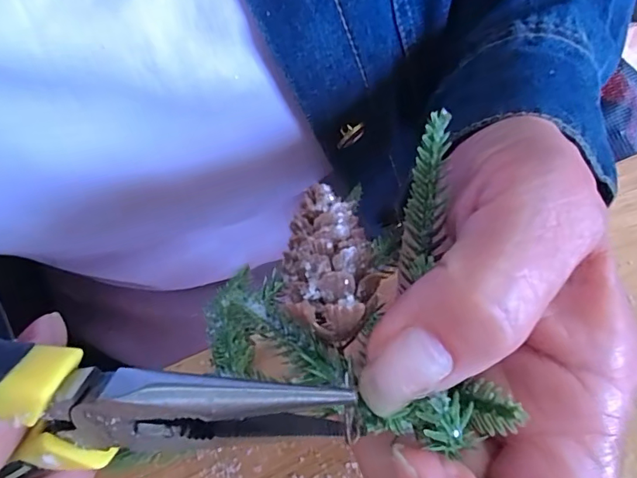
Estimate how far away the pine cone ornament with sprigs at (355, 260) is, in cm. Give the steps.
Opposite edges: (442, 109), (442, 455)
True size: about 7.9 cm
Size in the image = 455 - 109 = 346 px
Focal length: about 470 px
Depth = focal length * true size / size in the image = 470 * 7.9 / 346 = 10.7 cm
